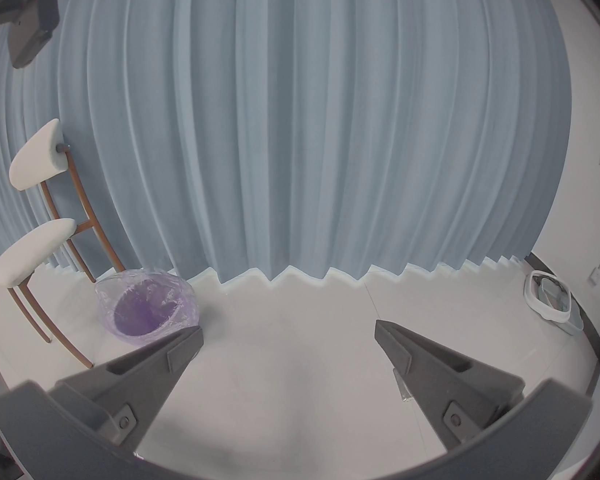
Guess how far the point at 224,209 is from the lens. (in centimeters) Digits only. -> 63.2
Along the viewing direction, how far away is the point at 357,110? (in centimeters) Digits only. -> 48.3
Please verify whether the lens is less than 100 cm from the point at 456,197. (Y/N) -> Y
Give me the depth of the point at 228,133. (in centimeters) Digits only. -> 50.8
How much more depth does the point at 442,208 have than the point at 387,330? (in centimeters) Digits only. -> 56.9
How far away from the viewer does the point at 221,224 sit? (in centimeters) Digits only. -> 64.4
